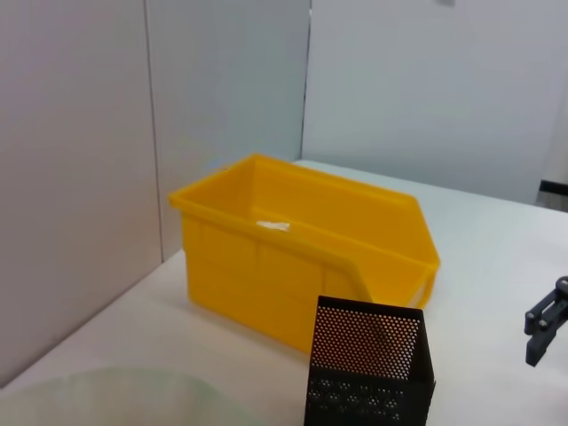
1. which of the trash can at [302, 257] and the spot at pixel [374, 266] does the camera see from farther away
The spot at pixel [374, 266] is the farther one.
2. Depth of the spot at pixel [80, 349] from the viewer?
I'd estimate 48.1cm.
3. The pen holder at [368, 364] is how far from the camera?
It's roughly 39.7cm from the lens.
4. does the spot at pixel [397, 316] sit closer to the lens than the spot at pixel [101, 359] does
yes
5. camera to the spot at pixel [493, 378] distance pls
47.1cm.
